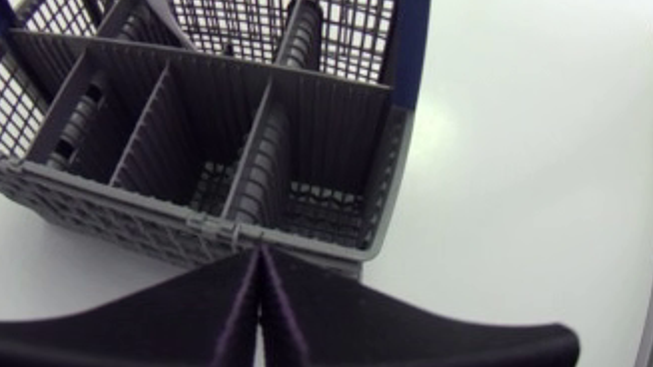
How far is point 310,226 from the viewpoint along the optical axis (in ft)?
0.90

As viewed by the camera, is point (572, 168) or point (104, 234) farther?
point (572, 168)

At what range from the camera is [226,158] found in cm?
28.1

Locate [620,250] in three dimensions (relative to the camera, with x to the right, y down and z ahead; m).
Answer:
(0.221, 0.055, 0.286)

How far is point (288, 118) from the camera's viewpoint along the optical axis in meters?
0.23

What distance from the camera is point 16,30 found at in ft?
0.64

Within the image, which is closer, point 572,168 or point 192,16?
point 192,16

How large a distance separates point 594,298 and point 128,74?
330 mm

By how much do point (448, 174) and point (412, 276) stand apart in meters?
0.08

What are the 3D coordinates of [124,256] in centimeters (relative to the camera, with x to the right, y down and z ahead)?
(-12.7, 4.9, 26.7)

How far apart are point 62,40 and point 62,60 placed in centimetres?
1.7

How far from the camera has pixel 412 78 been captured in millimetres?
179

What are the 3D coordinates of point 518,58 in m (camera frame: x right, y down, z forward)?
(0.169, -0.102, 0.357)

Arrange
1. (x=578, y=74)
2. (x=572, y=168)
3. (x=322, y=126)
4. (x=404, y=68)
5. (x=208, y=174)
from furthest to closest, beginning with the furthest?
(x=578, y=74)
(x=572, y=168)
(x=208, y=174)
(x=322, y=126)
(x=404, y=68)

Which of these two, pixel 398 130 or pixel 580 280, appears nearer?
pixel 398 130

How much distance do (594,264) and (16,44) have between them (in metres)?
0.40

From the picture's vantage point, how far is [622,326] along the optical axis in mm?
261

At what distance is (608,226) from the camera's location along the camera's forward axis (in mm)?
294

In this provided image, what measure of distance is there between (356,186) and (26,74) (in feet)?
0.71

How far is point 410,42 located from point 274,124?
8.1cm

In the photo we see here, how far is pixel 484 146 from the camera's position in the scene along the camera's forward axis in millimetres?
317

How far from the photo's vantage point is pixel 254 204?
0.20 m

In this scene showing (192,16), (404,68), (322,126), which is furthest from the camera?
(192,16)
